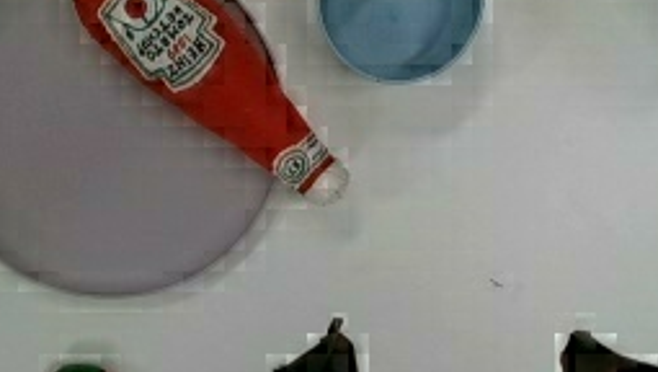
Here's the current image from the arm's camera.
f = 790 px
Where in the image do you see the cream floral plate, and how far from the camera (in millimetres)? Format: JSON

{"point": null, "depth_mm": null}

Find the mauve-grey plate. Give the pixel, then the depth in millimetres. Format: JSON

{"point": [47, 179], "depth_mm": 531}

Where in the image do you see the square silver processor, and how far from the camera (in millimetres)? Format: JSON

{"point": null, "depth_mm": null}

